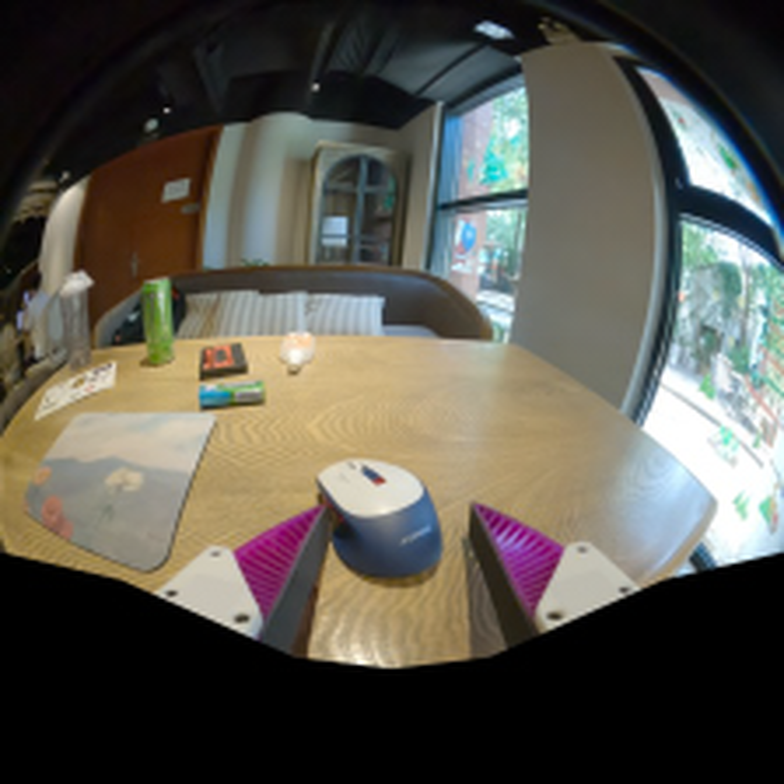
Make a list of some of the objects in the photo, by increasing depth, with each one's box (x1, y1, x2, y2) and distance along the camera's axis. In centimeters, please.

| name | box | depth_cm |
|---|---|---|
| blue and green battery pack | [200, 382, 266, 410] | 33.2 |
| green can | [140, 276, 175, 364] | 37.9 |
| black and red box | [200, 343, 248, 382] | 41.7 |
| striped cushion | [178, 290, 308, 340] | 118.3 |
| striped cushion | [308, 294, 385, 336] | 128.1 |
| brown sofa | [94, 266, 494, 346] | 145.7 |
| white paper card | [161, 178, 189, 203] | 193.7 |
| glass door cabinet | [308, 144, 406, 266] | 224.5 |

